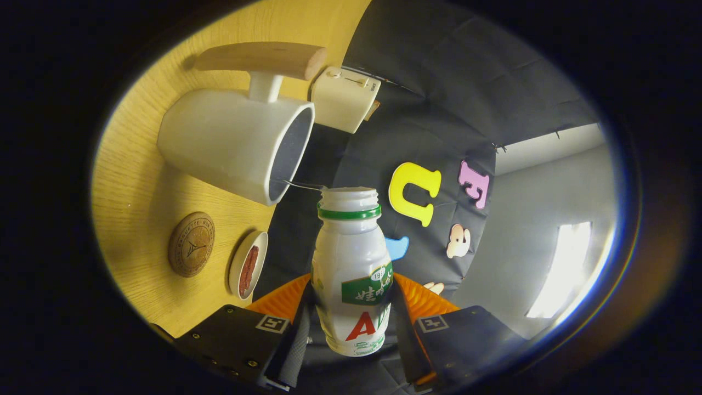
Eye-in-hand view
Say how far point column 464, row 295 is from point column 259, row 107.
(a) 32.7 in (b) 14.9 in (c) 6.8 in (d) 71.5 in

d

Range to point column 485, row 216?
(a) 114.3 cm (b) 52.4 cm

a

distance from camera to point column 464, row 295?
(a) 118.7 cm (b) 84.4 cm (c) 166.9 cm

a

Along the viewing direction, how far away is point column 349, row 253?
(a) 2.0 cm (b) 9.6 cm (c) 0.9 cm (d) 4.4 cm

b

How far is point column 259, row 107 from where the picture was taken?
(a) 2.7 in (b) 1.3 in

a

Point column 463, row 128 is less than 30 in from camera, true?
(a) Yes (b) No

b

